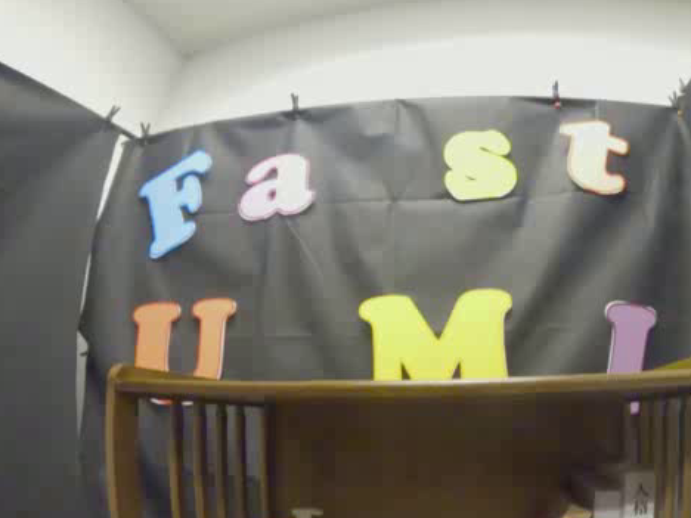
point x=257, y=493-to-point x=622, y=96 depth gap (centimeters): 64.9
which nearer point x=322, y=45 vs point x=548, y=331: point x=548, y=331
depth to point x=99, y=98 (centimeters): 202.3
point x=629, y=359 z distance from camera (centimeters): 91.5
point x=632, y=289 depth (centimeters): 98.0
